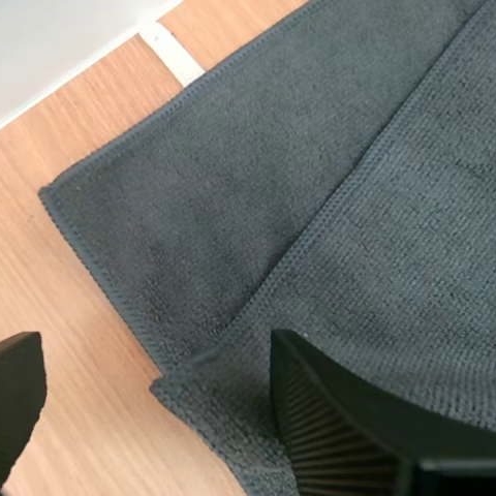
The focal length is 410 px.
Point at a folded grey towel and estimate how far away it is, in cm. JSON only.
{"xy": [358, 186], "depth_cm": 15.6}
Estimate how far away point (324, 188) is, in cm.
15.6
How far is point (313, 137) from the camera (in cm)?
15.9
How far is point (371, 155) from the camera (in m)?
0.158
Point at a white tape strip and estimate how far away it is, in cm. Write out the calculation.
Pixel: (173, 53)
Opposite edges: (149, 25), (195, 80)
Size in pixels = sqrt((195 - 149)**2 + (80 - 25)**2) = 72 px
Physical size ~ 3.1 cm
Depth = focal length * physical size / size in pixels = 410 * 3.1 / 72 = 17.7 cm
